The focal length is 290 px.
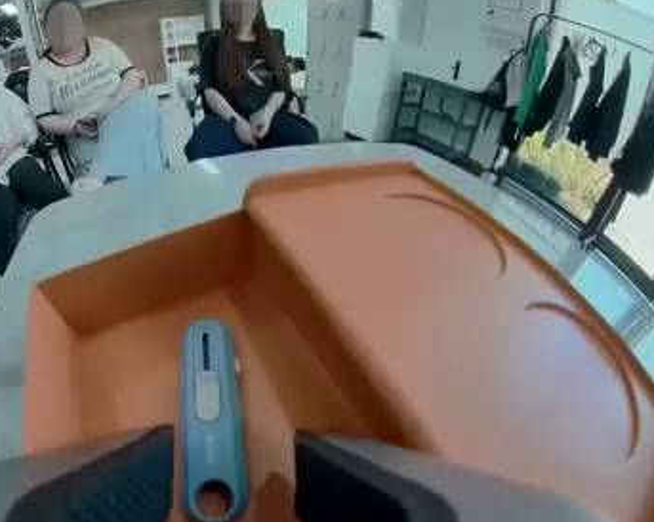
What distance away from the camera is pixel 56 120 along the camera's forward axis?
83.6 cm

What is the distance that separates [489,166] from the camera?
263.2 centimetres

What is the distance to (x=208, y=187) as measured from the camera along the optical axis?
307 mm

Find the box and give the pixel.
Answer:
(460, 313)

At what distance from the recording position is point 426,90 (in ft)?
8.860

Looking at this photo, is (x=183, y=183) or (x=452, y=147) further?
(x=452, y=147)

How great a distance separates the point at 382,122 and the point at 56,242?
10.206 feet

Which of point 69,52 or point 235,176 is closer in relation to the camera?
point 235,176

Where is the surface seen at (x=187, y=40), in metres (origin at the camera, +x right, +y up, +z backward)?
(-2.411, 4.519, -4.617)

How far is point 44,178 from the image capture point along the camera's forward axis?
2.658 ft

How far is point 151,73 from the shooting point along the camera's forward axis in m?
4.631

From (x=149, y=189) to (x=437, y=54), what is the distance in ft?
10.586

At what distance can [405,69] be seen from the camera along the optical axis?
8.718ft

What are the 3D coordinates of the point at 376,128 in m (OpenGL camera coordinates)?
(0.532, 1.309, -2.881)

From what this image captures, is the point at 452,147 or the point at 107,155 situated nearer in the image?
the point at 107,155

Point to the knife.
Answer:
(208, 401)

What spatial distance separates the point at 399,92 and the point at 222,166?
9.811ft

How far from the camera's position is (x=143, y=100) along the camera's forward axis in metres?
0.985

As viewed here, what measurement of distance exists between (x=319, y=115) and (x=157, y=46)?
4.026 metres
